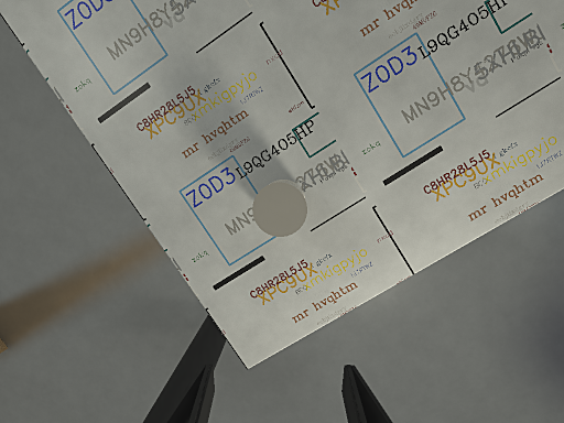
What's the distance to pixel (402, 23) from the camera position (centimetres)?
35.8 centimeters from the camera.
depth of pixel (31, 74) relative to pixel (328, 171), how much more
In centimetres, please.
Around 64.5 centimeters, I think.
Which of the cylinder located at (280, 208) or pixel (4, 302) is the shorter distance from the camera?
The cylinder located at (280, 208) is closer to the camera.
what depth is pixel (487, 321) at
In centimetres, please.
I'd say 107.0 centimeters.
